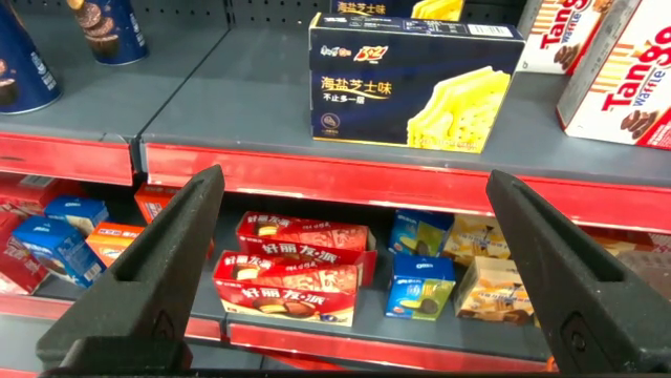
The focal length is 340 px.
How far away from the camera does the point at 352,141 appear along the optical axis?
282 mm

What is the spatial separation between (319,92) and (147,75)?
0.228 metres

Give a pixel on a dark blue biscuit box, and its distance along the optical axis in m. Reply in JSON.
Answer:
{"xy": [413, 85], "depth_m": 0.244}

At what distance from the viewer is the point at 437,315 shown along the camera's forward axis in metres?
0.520

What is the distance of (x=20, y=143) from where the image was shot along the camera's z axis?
304mm

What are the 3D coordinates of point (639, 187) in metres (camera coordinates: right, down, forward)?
(0.234, -0.001, 0.265)

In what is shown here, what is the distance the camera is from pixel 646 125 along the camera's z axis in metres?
0.283

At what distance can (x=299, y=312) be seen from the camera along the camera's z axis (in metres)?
0.518

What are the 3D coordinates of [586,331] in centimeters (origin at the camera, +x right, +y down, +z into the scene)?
(5.4, 3.1, 7.4)

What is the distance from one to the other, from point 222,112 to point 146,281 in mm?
269

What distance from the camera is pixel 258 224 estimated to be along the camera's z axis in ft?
1.768

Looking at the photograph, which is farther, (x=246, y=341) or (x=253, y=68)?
(x=246, y=341)

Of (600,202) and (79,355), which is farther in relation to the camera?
(600,202)

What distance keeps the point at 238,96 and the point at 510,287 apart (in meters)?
0.423

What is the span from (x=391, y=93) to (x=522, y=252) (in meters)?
0.174

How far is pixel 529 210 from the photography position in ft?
0.327

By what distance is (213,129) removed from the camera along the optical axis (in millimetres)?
299

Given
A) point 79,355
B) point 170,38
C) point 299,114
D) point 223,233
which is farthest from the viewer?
point 223,233
